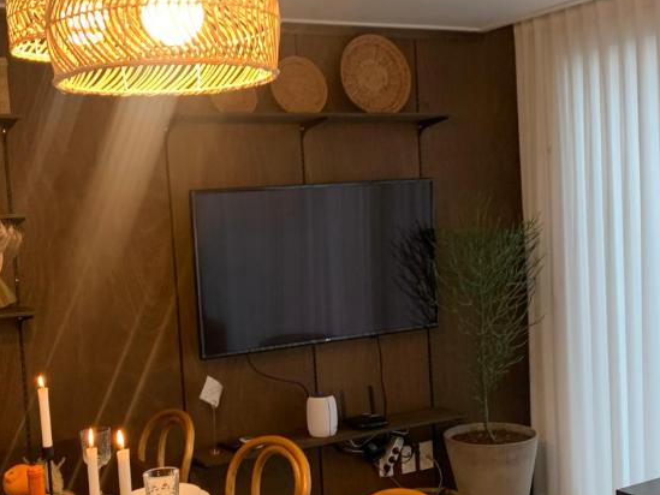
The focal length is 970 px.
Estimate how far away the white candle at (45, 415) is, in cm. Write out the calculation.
Endpoints: (40, 374), (48, 448)
Physical size ~ 17.5 cm
Size in the image = sqrt((48 - 40)**2 + (448 - 374)**2) = 74 px
Depth = focal length * physical size / size in the image = 970 * 17.5 / 74 = 229.4 cm
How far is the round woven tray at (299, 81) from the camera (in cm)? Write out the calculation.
Endpoints: (299, 56), (299, 114)
Physical size ~ 25.4 cm
Size in the image = 114 - 56 = 58 px
Depth = focal length * physical size / size in the image = 970 * 25.4 / 58 = 424.8 cm
